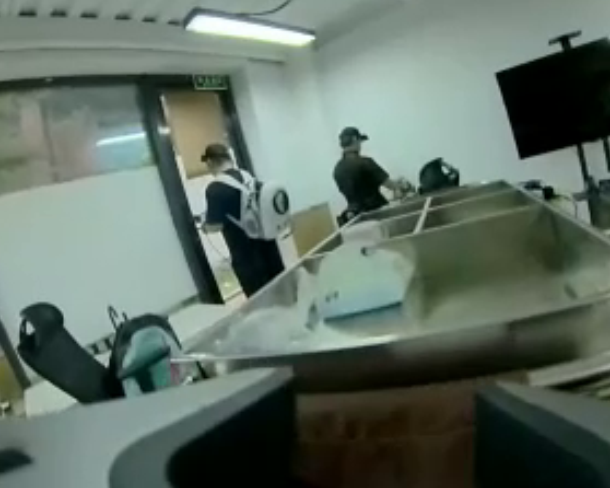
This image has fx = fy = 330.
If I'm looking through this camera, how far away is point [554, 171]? Approximately 224.1 cm
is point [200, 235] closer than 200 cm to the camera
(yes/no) No
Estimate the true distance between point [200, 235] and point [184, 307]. Approximately 67.8 cm
